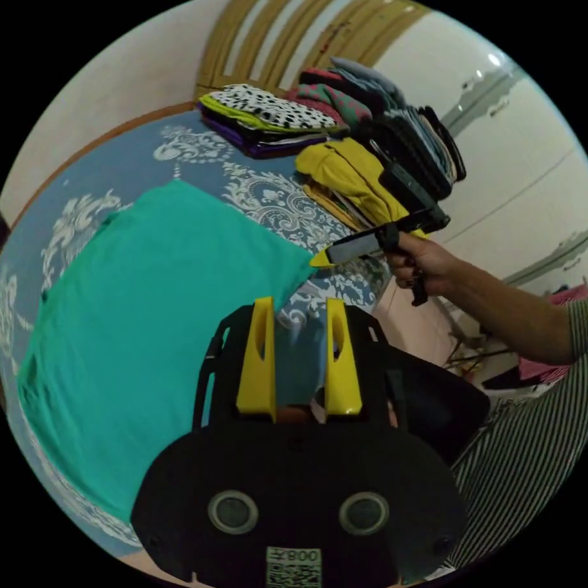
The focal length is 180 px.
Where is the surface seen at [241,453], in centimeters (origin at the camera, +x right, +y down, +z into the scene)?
(-1.7, 4.8, 4.0)

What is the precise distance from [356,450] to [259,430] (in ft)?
0.103

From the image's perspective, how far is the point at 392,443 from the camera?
40 millimetres

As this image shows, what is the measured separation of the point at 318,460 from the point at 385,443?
0.073 ft

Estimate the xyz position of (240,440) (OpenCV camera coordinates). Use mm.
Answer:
(-18, 46, 44)

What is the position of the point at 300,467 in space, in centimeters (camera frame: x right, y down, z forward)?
(0.2, 4.9, 3.7)

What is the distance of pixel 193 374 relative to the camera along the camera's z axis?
22.2 centimetres

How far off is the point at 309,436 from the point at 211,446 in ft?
0.106

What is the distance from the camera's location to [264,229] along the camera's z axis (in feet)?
1.178

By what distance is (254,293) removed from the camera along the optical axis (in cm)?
30.2

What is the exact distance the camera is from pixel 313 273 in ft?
1.224

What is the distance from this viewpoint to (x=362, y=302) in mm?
412

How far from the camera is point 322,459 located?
0.039 meters

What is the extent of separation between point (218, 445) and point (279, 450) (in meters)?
0.020

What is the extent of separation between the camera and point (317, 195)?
0.490m

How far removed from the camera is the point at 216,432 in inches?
1.80
